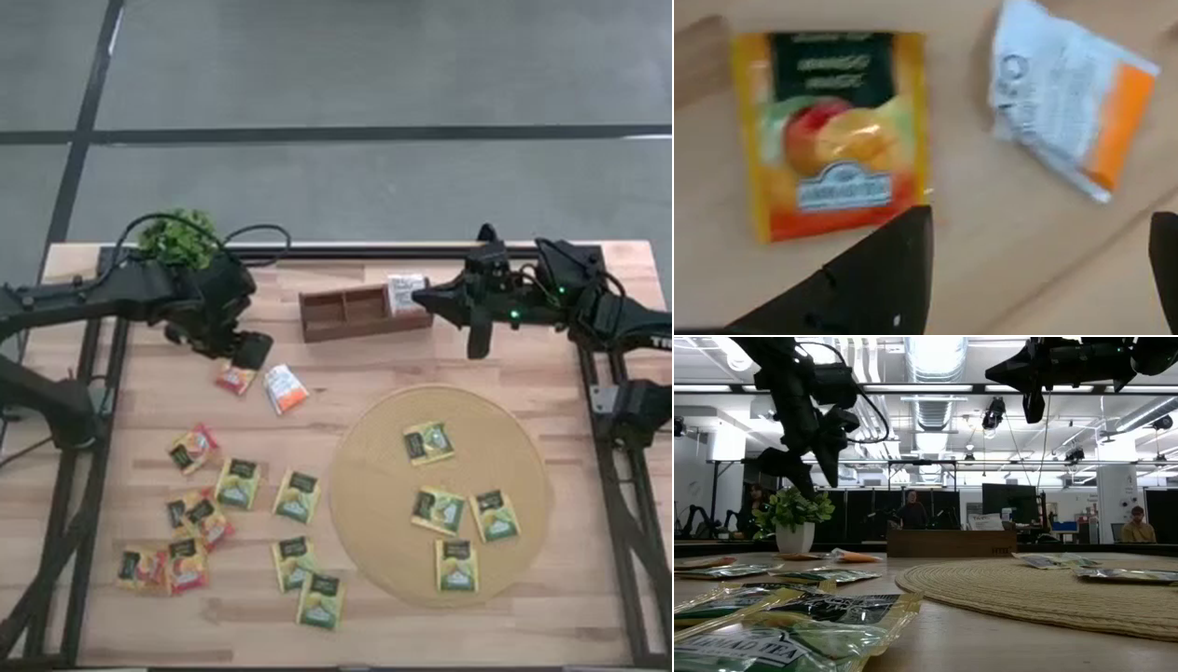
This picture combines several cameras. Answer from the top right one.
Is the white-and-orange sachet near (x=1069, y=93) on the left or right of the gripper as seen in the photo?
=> right
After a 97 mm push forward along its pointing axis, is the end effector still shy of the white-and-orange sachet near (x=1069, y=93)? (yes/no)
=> yes
